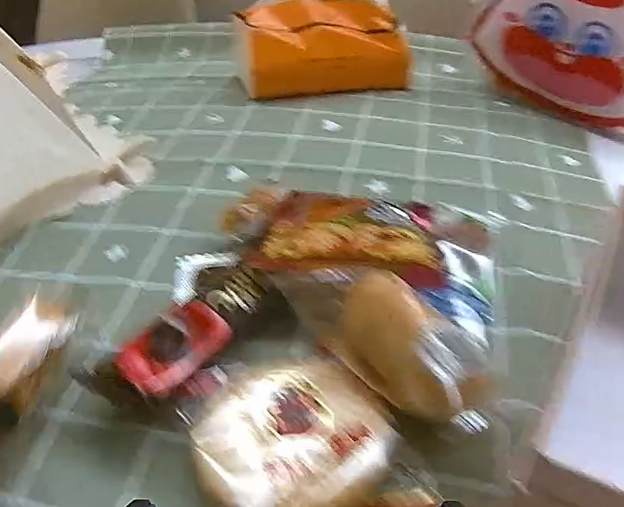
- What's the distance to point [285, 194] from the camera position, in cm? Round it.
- 36 cm.
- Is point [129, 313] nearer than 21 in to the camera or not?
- Yes.
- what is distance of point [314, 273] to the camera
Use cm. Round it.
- 28 cm.
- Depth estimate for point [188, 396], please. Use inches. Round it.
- 9 in.
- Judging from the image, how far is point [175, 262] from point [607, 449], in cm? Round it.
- 25 cm.
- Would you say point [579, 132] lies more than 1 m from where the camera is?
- No.
